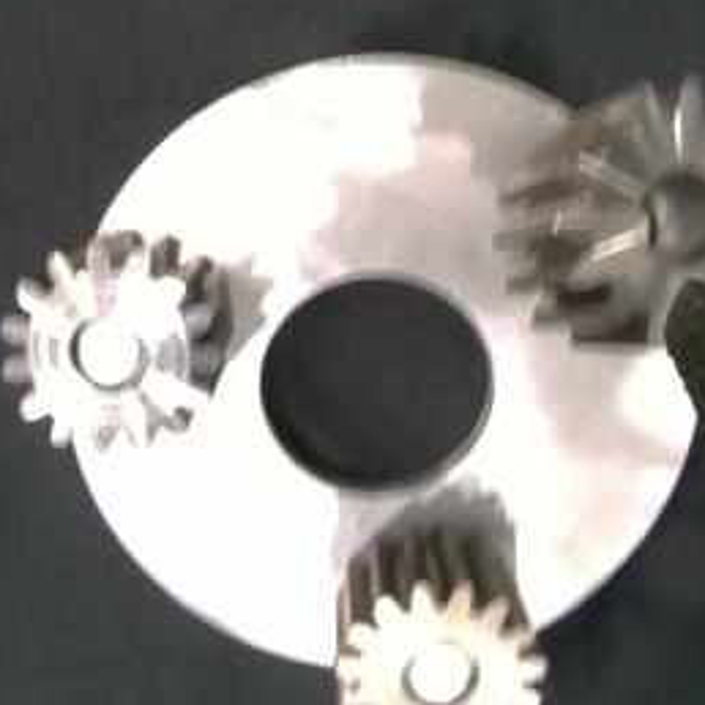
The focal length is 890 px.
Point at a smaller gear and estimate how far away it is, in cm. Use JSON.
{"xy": [444, 668], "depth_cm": 17.8}
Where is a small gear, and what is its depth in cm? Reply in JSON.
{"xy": [121, 329], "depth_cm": 16.4}
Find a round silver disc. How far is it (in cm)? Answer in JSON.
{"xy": [321, 181], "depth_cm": 18.4}
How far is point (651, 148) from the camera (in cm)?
13.9
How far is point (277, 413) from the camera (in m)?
0.203
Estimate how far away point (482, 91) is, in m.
0.176
